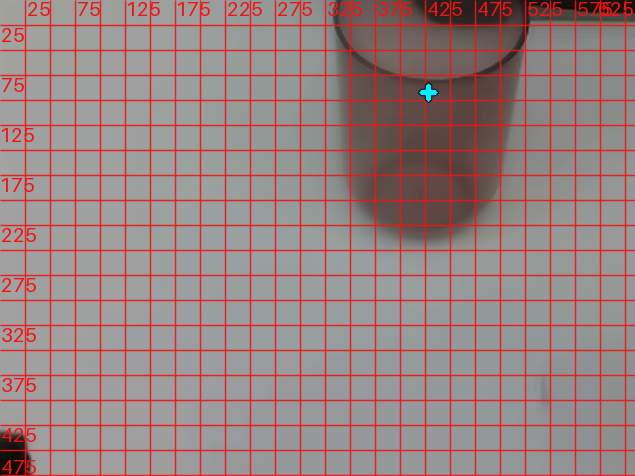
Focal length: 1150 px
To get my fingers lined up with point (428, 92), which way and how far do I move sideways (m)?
0.021 m to the right.
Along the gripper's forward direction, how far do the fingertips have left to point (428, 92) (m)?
About 0.271 m.
